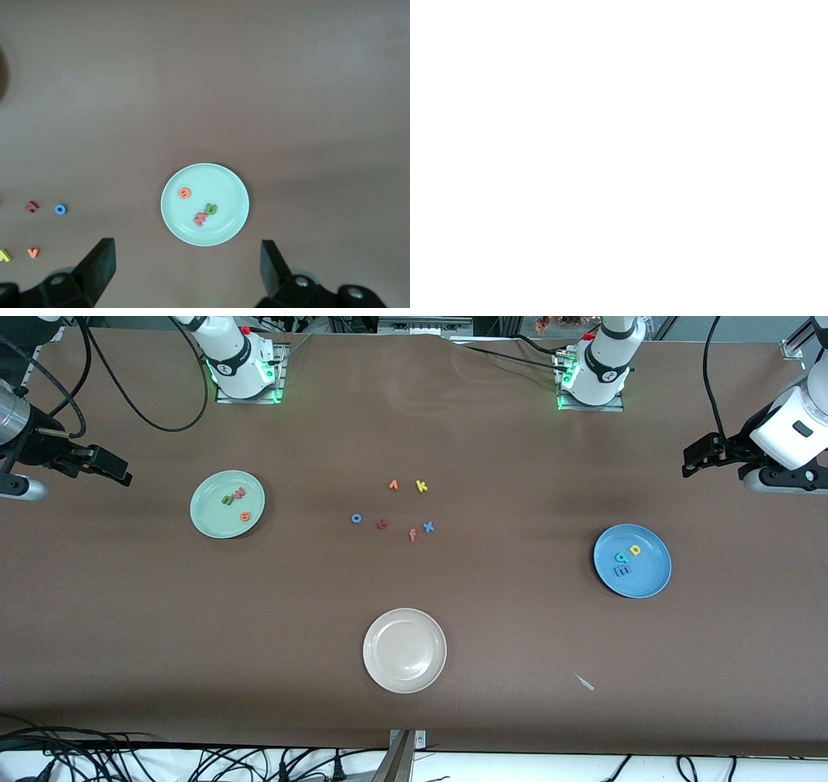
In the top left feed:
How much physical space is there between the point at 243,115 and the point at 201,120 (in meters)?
0.092

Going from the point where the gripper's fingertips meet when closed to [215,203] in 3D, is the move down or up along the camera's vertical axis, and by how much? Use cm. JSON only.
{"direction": "down", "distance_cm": 5.1}

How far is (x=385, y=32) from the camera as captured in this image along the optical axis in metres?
0.510

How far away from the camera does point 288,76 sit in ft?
1.732

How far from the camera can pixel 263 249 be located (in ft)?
0.458

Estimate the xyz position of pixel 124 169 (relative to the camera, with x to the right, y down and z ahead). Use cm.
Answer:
(-19.0, 3.2, 56.9)

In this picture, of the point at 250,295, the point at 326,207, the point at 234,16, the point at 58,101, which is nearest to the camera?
the point at 234,16

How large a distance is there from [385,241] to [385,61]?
1.361ft

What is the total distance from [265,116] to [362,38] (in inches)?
9.98

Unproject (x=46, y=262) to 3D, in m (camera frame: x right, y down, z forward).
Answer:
(-0.400, 0.270, 0.615)

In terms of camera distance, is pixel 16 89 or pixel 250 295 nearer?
pixel 16 89

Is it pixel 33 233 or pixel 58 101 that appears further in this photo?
pixel 33 233

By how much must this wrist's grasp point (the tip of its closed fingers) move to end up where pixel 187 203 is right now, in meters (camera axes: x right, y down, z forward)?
(-0.034, 0.053, 0.412)

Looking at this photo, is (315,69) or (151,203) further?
(151,203)

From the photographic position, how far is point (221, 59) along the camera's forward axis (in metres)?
0.523

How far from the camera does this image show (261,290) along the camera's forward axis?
2.041 feet

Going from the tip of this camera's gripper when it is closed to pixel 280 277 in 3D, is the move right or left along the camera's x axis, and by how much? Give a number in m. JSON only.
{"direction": "right", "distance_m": 0.045}

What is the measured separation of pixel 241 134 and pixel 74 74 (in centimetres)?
38.6

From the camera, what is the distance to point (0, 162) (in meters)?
0.569

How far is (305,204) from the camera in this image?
1.903 feet

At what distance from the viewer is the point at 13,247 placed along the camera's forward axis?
60.8 cm

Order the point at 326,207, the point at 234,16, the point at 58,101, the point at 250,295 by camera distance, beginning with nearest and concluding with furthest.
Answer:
the point at 234,16
the point at 58,101
the point at 326,207
the point at 250,295

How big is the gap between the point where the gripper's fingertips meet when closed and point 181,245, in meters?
0.470

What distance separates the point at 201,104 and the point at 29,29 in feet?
1.294

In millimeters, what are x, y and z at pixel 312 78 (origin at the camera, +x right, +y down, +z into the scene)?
(227, -164, 528)

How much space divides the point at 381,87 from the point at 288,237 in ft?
1.293

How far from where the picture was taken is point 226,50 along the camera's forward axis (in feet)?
1.705
